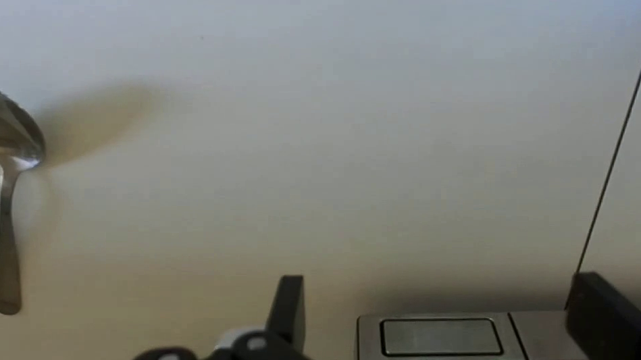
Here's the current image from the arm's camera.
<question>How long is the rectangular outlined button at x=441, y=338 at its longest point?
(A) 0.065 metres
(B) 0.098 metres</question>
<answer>A</answer>
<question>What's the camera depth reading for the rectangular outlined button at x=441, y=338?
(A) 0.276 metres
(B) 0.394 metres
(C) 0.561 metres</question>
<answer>A</answer>
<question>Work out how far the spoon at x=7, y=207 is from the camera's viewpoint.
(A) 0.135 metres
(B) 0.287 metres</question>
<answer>B</answer>
